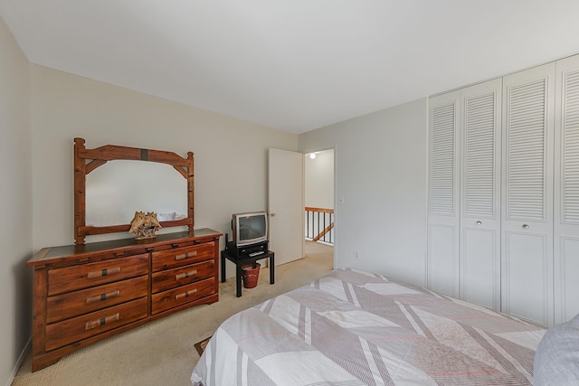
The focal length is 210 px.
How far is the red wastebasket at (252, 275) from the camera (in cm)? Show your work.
Edges: (251, 263), (251, 289)
True size ≈ 34.4 cm
Apparent size = 289 - 263 = 26 px
Depth = focal length · true size / apparent size = 210 · 34.4 / 26 = 277.8 cm
